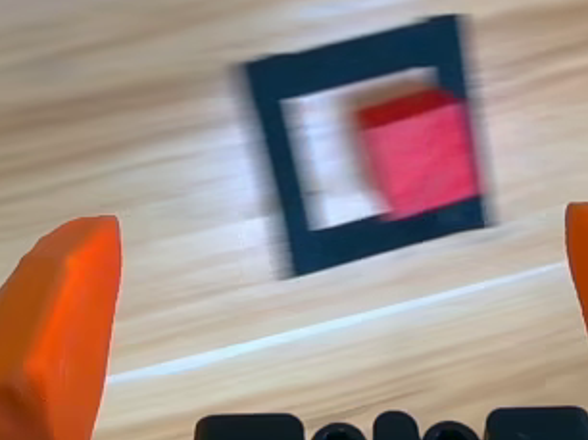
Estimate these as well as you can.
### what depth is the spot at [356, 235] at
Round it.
35 cm

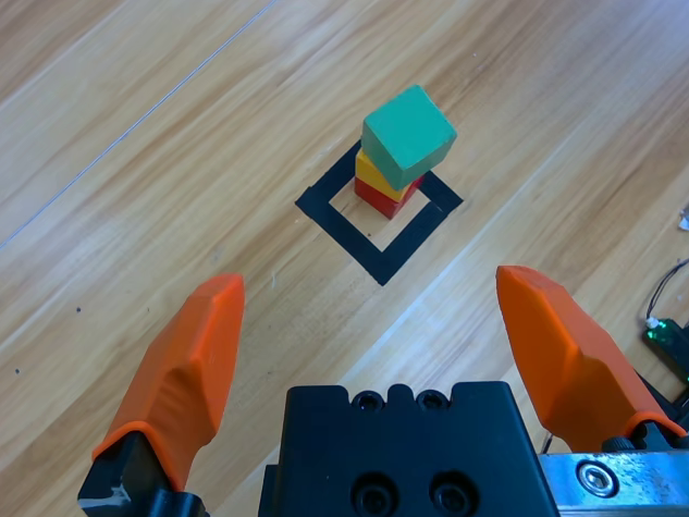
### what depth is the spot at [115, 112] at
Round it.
38 cm

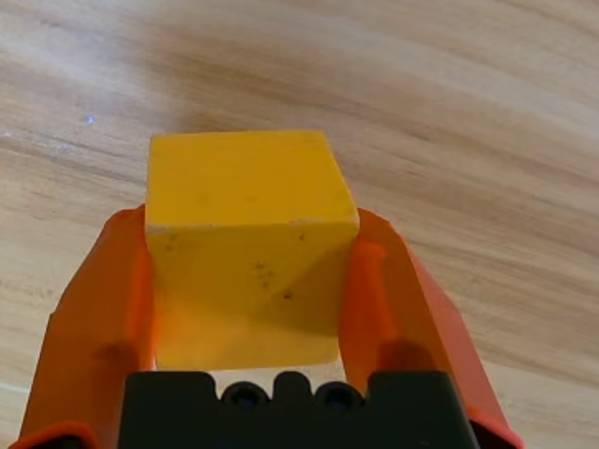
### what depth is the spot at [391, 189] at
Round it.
22 cm

